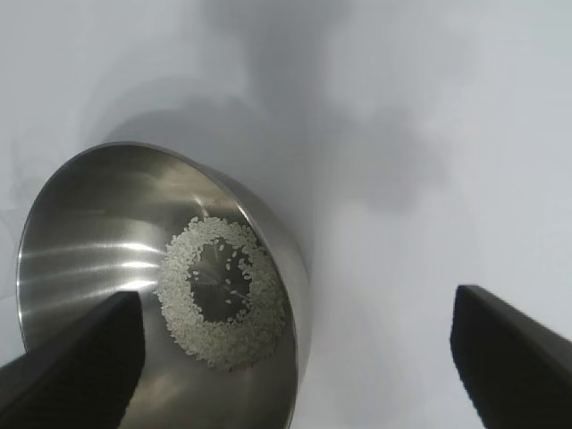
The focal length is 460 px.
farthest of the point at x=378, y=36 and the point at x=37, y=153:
The point at x=37, y=153
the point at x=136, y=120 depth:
345mm
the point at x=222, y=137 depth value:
317mm
